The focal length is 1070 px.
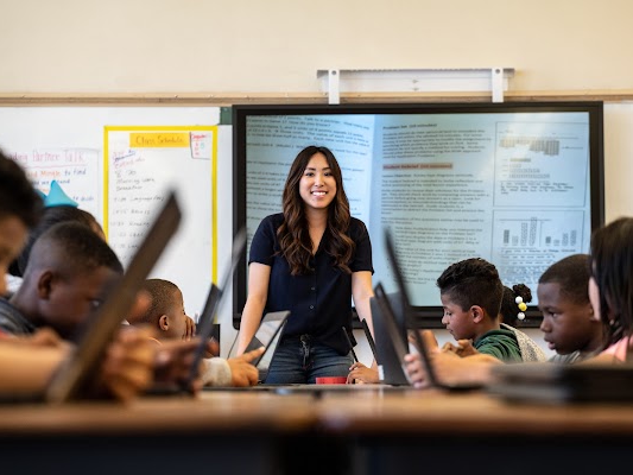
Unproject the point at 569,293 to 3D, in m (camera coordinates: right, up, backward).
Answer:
(0.72, -0.16, -3.07)

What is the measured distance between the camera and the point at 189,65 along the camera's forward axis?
5.10 metres

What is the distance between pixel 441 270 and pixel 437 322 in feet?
0.80

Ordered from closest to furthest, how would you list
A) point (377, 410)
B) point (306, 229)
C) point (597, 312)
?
1. point (377, 410)
2. point (597, 312)
3. point (306, 229)

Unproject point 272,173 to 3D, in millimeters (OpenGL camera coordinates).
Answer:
(-204, 296, -4991)

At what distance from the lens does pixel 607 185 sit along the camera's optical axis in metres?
5.06

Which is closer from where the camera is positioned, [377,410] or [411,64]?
[377,410]

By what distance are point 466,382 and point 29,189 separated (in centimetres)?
76

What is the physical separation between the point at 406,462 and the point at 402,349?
1.43m

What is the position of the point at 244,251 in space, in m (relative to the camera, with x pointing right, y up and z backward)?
(-0.34, -0.06, -4.98)

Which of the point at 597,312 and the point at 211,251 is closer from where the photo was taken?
the point at 597,312

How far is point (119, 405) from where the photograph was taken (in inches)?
46.0

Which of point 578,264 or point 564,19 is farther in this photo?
point 564,19

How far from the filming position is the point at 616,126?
5.05 m

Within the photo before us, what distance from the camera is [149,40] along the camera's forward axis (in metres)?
5.12

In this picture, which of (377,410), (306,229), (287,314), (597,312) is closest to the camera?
(377,410)

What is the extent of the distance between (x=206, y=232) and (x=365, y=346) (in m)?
0.91

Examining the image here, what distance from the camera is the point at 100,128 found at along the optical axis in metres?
5.07

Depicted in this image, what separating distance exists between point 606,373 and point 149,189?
160 inches

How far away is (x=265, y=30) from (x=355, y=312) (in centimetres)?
142

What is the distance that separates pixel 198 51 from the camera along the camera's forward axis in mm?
5103

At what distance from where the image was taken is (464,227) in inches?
197

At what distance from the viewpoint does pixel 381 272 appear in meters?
4.99
